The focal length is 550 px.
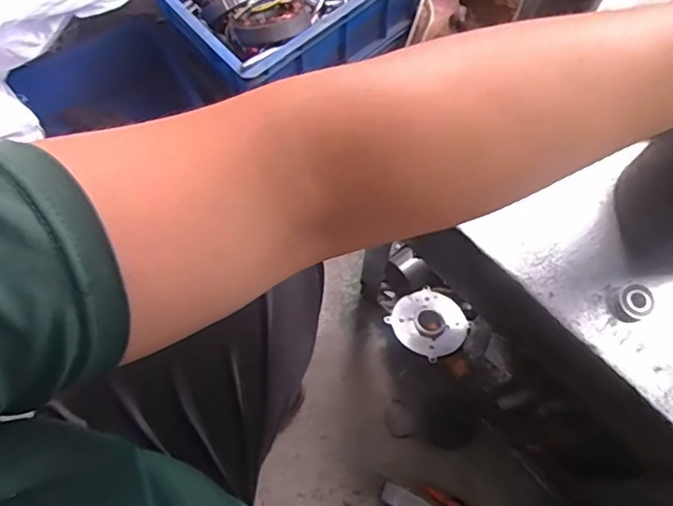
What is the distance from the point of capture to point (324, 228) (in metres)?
0.250

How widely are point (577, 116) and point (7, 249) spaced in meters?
0.238

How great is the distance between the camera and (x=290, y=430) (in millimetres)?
918

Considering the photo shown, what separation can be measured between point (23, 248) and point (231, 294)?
0.088m

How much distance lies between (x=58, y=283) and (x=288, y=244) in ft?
0.311

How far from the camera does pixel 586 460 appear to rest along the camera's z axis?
2.716ft

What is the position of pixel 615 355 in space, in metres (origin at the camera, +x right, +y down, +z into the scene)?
(0.255, 0.093, 0.507)

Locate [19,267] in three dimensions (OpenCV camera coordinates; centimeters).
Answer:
(-11.3, 0.5, 19.9)

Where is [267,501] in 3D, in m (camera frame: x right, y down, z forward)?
(-0.109, 0.392, 0.874)

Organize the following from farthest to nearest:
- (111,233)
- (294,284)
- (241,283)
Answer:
(294,284), (241,283), (111,233)

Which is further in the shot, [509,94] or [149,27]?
[149,27]

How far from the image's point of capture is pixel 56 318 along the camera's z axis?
0.205 m

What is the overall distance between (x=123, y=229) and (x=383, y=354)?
0.774 m

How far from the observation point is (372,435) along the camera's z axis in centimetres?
90.0

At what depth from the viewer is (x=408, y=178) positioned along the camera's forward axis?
23.4 centimetres

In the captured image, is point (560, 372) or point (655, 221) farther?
point (560, 372)

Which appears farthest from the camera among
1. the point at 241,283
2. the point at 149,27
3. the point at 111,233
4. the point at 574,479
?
the point at 149,27

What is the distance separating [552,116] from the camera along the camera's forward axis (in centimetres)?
24.3

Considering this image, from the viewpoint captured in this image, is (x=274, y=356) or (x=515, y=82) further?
(x=274, y=356)

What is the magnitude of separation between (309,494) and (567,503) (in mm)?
391

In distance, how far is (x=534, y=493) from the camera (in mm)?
848

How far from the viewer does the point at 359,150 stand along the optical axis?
22.4 centimetres

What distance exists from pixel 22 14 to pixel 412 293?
70.2cm
